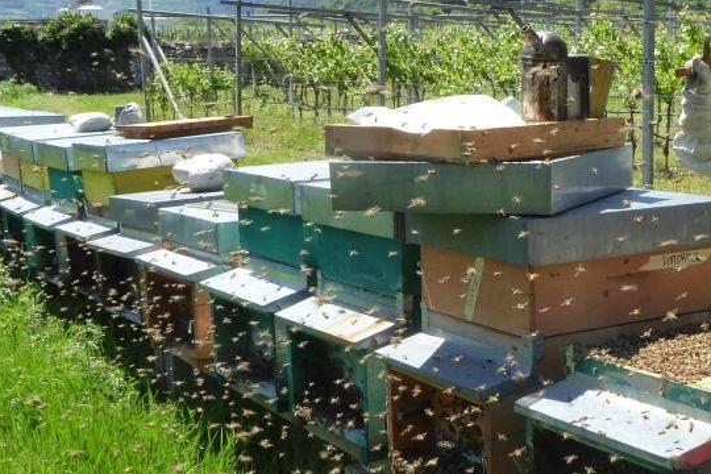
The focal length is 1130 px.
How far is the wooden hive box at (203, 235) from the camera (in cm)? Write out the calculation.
Endpoints: (157, 231), (239, 231)
Physical size ≈ 36.7 cm
Apparent size = 239 - 157 = 82 px
Depth = focal length × physical size / apparent size = 1130 × 36.7 / 82 = 505.7 cm
